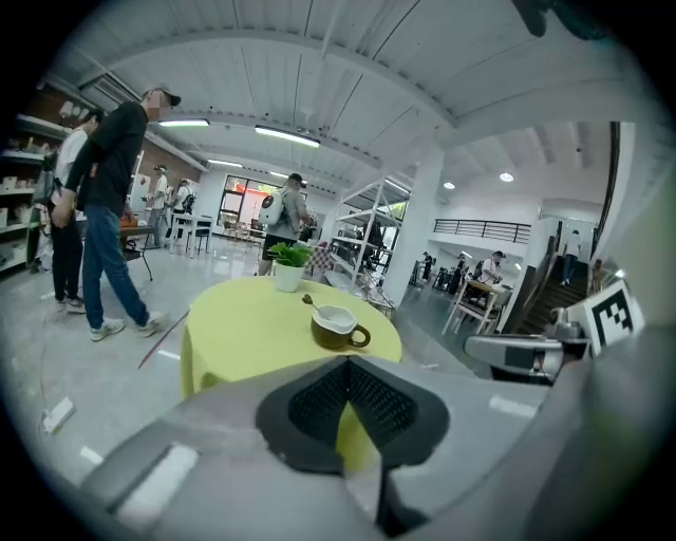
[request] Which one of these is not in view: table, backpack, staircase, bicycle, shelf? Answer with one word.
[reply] Bicycle
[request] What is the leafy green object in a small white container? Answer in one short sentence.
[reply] It is a potted plant.
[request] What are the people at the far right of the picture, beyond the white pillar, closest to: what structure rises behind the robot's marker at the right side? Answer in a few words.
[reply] A staircase
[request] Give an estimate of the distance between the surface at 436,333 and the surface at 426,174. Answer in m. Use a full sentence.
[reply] The segment joining the surface at 436,333 and the surface at 426,174 has a length of 1.90 m.
